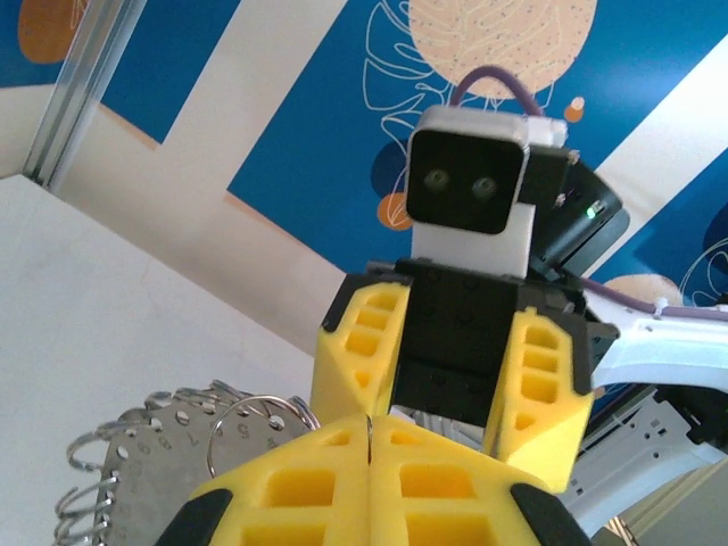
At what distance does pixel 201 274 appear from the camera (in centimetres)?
73.7

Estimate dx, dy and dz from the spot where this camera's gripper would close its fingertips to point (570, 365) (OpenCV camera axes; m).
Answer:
(0.064, -0.005, 0.048)

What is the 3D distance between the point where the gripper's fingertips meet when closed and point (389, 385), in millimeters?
56

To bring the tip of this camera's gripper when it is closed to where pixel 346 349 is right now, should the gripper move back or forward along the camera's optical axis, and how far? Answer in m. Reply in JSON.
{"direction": "forward", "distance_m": 0.055}

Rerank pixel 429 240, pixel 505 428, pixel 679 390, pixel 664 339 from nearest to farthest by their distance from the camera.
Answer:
pixel 505 428
pixel 429 240
pixel 664 339
pixel 679 390

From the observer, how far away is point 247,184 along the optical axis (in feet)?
2.21

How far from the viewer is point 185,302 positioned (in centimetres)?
62.8

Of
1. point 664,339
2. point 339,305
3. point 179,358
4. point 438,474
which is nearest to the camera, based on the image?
point 438,474

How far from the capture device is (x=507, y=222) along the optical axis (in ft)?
0.56

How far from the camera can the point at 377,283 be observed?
0.18 m

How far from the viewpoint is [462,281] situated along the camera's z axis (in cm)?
18.5

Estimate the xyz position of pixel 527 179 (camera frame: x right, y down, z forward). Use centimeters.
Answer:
(6.1, -3.5, 16.7)

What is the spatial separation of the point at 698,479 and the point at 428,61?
2.01 m

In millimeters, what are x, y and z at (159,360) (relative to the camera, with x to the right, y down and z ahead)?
(-241, 103, 523)

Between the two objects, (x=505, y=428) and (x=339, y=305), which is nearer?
(x=505, y=428)

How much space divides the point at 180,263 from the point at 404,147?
0.40m

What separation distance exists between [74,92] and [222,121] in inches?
7.74

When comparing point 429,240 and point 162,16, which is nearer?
point 429,240

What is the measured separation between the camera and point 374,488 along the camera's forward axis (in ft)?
0.21

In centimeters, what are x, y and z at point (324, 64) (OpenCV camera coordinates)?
(-5.4, -28.2, 60.3)

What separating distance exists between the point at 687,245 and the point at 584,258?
22.69 inches

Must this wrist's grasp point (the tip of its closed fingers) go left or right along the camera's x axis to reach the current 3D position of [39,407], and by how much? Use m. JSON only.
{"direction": "left", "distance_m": 0.294}

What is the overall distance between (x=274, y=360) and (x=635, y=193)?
0.59m

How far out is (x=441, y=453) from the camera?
0.241 ft

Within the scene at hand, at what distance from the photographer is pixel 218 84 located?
0.62 meters

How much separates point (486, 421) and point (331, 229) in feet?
1.75
